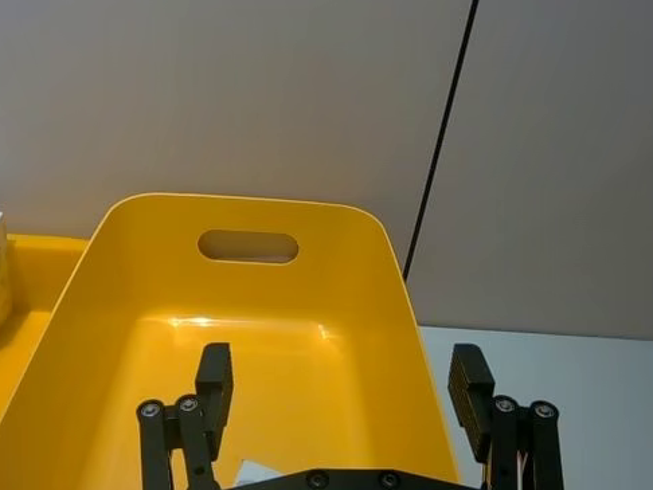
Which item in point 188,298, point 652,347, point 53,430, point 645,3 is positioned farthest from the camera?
point 652,347

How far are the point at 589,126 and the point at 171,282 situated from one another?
34.2cm

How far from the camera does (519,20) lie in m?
0.342

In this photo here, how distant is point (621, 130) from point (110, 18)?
1.180 ft

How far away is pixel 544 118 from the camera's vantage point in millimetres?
381

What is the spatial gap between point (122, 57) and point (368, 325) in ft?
0.842

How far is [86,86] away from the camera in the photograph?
354mm

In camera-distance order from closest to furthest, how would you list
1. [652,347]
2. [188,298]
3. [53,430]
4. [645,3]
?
[53,430], [645,3], [188,298], [652,347]

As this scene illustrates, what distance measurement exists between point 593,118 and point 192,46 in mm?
283

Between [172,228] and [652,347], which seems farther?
[652,347]

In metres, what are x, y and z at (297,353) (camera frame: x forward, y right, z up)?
(0.439, -0.024, -0.091)

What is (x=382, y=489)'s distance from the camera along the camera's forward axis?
117 mm

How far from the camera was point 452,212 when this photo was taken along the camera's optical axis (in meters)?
0.424

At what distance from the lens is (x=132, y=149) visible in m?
0.382

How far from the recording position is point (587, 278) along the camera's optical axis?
466mm

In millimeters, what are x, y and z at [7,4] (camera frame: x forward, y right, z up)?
(323, -199, 150)

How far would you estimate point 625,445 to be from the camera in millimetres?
408

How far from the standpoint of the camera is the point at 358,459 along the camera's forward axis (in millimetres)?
361

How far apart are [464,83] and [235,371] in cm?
27.3

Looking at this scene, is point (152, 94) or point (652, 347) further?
point (652, 347)

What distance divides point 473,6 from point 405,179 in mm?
126

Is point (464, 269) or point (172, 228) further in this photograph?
point (464, 269)

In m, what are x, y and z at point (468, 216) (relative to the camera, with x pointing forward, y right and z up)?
(0.426, 0.113, 0.022)
